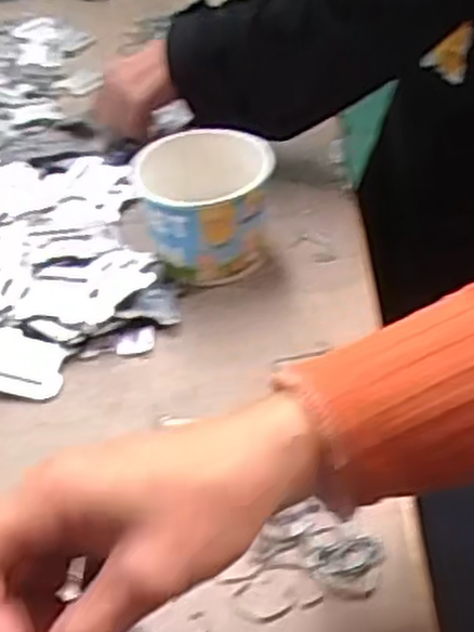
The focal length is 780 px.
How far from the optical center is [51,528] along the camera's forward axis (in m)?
0.25

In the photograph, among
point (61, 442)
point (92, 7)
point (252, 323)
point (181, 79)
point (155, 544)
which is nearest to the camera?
point (155, 544)

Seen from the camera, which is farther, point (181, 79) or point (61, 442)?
point (181, 79)

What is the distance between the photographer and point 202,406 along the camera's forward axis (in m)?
0.46

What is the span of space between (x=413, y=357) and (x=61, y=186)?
41.2 centimetres

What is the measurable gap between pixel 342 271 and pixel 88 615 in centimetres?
34.4

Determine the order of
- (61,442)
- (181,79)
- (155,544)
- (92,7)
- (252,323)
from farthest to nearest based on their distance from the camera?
(92,7) → (181,79) → (252,323) → (61,442) → (155,544)

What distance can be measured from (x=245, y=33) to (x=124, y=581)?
44.5 cm

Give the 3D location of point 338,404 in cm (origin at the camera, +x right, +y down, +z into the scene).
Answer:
(3.5, 3.0, 26.7)

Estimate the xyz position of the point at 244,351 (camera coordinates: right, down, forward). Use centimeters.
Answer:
(0.4, 2.2, 48.7)

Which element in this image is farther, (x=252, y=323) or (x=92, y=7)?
(x=92, y=7)

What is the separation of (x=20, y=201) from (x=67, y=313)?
12.4 centimetres

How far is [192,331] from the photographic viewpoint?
507 mm

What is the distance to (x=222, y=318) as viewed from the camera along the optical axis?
51.5 centimetres

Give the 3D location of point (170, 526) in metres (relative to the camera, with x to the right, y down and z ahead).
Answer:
(-0.021, 0.066, 0.244)

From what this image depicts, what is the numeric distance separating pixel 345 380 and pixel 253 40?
378 millimetres

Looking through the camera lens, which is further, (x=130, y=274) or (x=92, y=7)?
(x=92, y=7)

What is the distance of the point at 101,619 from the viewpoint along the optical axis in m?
0.25

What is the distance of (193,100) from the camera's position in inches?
25.00

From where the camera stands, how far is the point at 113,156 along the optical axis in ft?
2.13

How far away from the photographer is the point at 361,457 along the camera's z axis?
271mm

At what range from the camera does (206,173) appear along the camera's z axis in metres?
0.55

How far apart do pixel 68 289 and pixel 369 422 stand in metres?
0.28
